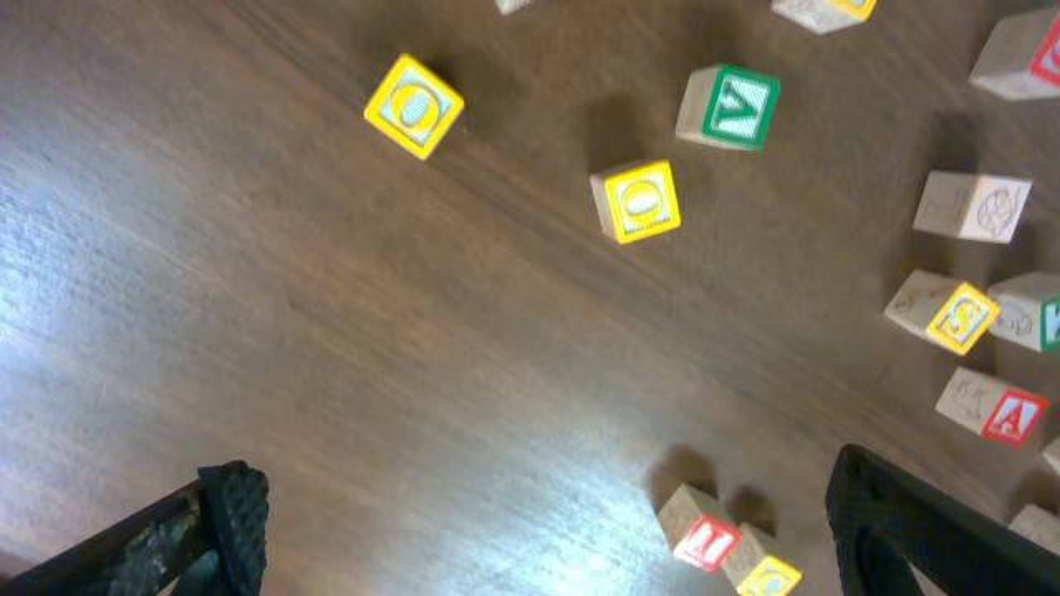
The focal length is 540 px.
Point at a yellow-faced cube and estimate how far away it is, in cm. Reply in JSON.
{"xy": [414, 108], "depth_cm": 21.9}
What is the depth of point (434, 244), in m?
0.27
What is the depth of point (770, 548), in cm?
32.4
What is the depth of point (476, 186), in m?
0.26
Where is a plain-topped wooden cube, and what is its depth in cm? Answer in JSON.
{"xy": [1024, 295], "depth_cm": 29.2}
